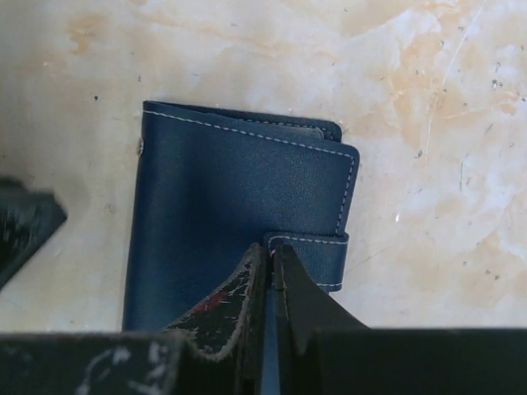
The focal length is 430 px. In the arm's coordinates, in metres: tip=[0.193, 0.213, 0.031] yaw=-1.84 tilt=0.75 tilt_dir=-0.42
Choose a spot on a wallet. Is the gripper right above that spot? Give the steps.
Wallet: pixel (248, 173)
Going straight down, the gripper lands at: (266, 238)
Offset right in the image ≈ -0.007 m
Offset up in the image ≈ 0.027 m
Image right, in the arm's axes = (cos(yaw), sin(yaw)) = (cos(-1.84), sin(-1.84)) = (-0.266, -0.964)
Image up, in the arm's axes = (-sin(yaw), cos(yaw)) = (0.964, -0.266)
Move = offset right × image right + offset up × image up = -0.007 × (-0.266, -0.964) + 0.027 × (0.964, -0.266) = (0.028, 0.000) m
New position = tip + move = (0.193, 0.213) + (0.028, 0.000) = (0.221, 0.213) m
Distance to move = √(0.028² + 0.000²) = 0.028 m
Lined up (within 0.02 m)? 0.028 ≥ 0.02, so no
